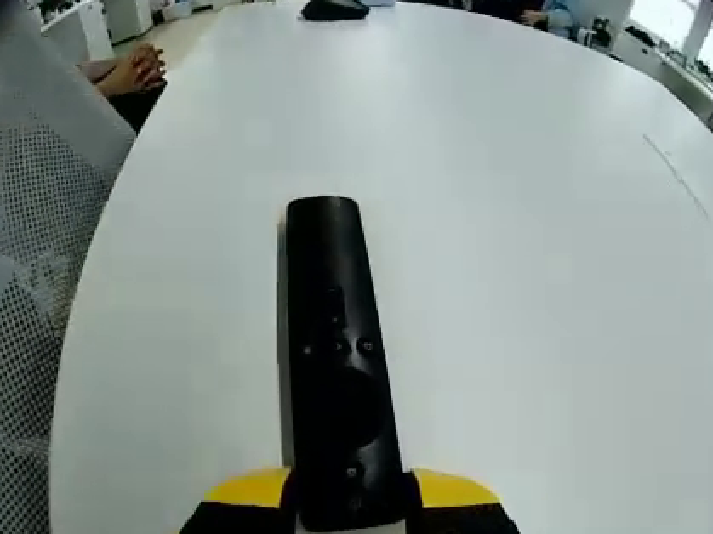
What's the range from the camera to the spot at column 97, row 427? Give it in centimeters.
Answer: About 11.8 cm
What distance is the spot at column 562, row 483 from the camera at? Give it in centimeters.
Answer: About 11.6 cm
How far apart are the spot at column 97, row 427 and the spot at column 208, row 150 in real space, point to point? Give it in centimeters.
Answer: About 19.3 cm
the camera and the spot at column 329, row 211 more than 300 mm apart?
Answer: Nope
